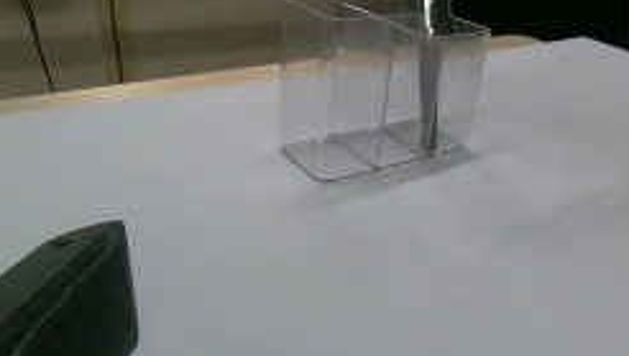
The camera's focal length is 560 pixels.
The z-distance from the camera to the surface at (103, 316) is 3 inches.
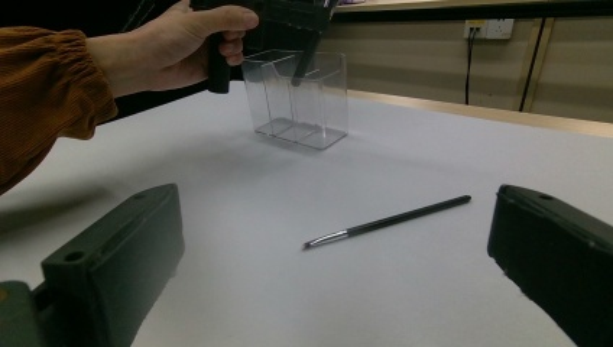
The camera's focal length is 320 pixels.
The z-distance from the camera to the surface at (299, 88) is 14 inches.
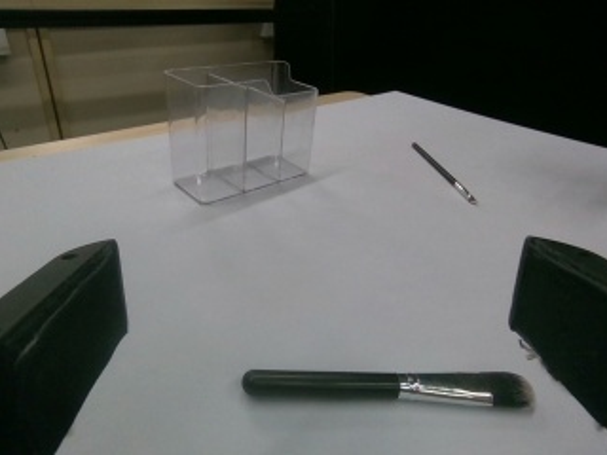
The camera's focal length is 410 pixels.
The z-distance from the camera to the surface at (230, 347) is 9 inches.
